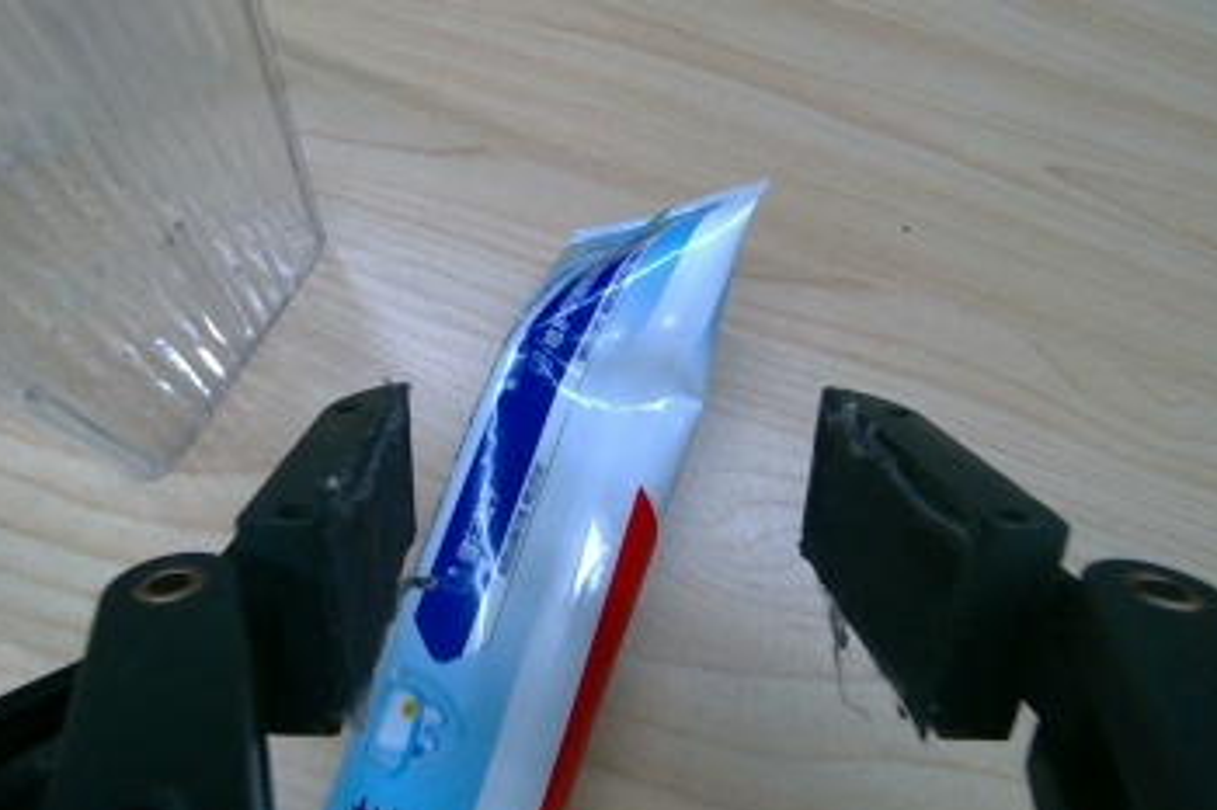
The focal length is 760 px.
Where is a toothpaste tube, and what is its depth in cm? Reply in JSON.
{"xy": [464, 752], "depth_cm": 12.4}
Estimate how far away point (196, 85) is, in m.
0.12
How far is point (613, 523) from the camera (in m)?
0.15
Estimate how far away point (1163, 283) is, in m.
0.21
